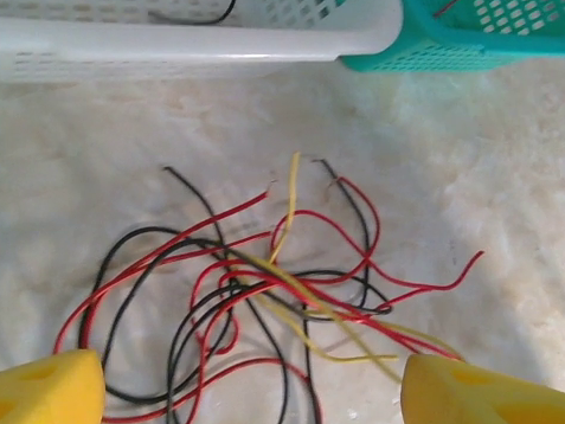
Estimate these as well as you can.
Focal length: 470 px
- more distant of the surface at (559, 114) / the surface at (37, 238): The surface at (559, 114)
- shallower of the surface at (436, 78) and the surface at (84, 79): The surface at (84, 79)
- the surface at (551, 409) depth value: 7.4 cm
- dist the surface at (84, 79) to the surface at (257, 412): 23.0 cm
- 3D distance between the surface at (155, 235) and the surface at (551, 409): 23.8 cm
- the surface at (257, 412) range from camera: 28.4 cm
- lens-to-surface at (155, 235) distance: 28.0 cm
